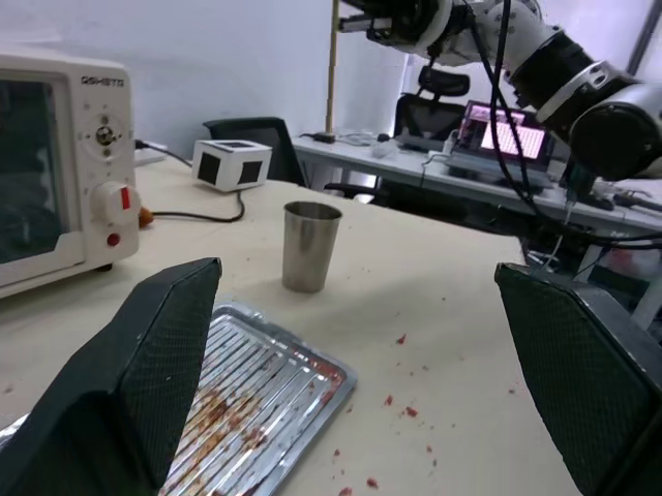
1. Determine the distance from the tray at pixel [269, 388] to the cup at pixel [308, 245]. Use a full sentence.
The cup at pixel [308, 245] lies at a distance from the tray at pixel [269, 388] of about 6.4 inches.
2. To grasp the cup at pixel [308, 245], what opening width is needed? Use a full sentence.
A grasp on the cup at pixel [308, 245] requires a jaw opening of about 2.0 inches.
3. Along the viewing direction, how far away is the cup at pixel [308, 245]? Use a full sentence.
In camera coordinates, the cup at pixel [308, 245] has a depth of 16.2 inches.
